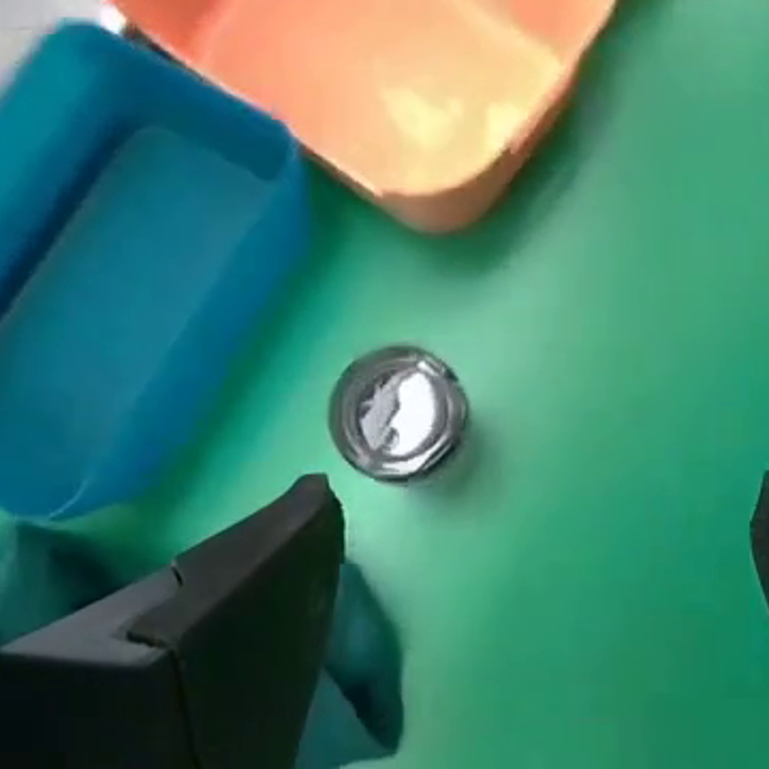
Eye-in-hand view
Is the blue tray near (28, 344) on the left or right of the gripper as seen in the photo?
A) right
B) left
B
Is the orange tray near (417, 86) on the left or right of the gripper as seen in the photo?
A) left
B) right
A
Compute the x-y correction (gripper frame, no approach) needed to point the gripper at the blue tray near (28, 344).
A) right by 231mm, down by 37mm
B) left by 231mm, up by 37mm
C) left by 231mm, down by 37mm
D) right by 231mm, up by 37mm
C
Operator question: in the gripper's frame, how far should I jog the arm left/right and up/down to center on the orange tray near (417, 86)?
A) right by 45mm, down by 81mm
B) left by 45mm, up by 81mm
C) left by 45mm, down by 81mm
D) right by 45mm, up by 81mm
B
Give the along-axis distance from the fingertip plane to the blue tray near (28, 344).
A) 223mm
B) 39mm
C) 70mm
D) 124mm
A
